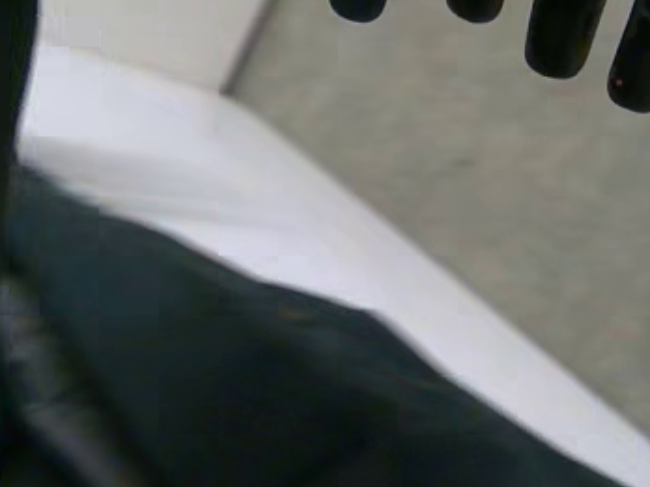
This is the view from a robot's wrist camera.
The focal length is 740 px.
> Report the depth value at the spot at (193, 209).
22.8 inches, roughly.
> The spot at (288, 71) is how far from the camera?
The camera is 36.1 inches from the spot at (288, 71).
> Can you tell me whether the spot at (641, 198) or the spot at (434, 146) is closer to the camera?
I'd say the spot at (641, 198).
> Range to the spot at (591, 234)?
It's 26.1 inches away.
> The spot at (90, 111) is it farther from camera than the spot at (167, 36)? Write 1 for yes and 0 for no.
0
